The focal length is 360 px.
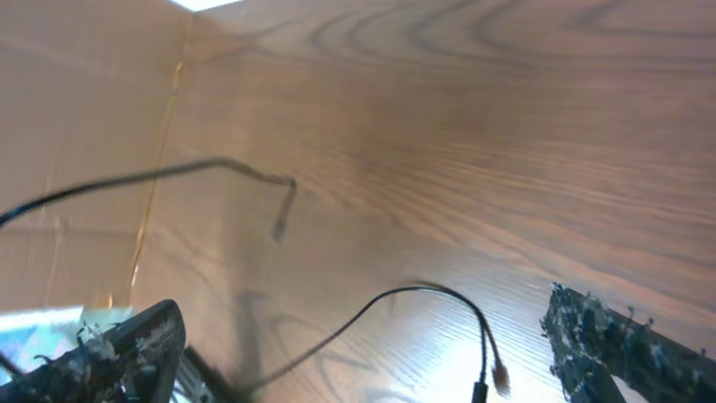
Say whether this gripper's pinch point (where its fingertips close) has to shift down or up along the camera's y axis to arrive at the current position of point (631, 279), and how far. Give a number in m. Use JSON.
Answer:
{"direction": "down", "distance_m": 0.032}

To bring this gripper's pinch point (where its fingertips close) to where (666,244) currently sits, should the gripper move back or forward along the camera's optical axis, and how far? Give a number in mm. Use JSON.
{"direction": "forward", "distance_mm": 196}

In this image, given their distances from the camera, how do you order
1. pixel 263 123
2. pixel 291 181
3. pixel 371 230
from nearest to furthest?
pixel 371 230
pixel 291 181
pixel 263 123

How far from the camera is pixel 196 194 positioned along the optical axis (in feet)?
2.655

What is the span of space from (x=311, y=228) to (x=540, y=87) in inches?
14.01

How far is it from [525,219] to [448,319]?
13.7 centimetres

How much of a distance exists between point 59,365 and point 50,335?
1132 millimetres

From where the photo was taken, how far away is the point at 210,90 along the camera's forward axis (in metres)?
0.820

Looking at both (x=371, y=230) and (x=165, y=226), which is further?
(x=165, y=226)

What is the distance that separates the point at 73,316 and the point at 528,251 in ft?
3.545

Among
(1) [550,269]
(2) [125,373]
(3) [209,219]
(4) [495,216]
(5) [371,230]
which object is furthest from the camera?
(3) [209,219]

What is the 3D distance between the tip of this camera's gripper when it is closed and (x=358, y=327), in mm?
406

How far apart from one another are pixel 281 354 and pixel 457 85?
1.535 ft

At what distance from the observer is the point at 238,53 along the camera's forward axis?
757 millimetres

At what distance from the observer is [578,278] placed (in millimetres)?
326

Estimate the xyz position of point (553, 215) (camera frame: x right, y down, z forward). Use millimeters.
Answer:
(190, 15, 346)

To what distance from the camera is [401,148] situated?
467 mm

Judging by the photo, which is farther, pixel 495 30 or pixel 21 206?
pixel 21 206

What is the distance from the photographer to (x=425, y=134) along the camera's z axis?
446 mm

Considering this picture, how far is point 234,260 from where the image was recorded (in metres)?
0.682

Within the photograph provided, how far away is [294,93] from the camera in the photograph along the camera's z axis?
0.621m

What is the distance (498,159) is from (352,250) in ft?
0.731

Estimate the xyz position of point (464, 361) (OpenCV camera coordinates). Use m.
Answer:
(0.117, 0.171, 0.384)

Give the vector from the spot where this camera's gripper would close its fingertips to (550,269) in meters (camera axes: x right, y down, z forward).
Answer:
(0.186, 0.031, 0.246)

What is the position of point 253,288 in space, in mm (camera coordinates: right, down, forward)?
(-177, 154, 634)

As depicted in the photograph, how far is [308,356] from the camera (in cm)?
53.2

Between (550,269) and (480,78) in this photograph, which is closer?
(550,269)
